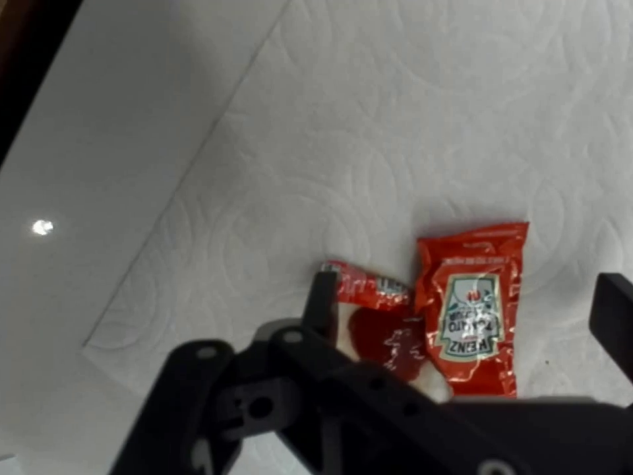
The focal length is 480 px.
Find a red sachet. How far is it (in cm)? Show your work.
Position in the image: (471, 274)
Edge pixels: (415, 304), (516, 310)
Apparent span = √((516 − 415)² + (310 − 304)²) = 101 px
True span ≈ 3.6 cm
Depth = focal length × true span ÷ apparent span = 480 × 3.6 ÷ 101 = 17.1 cm
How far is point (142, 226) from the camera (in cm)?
17.4
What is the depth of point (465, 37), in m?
0.15
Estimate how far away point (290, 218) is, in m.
0.17
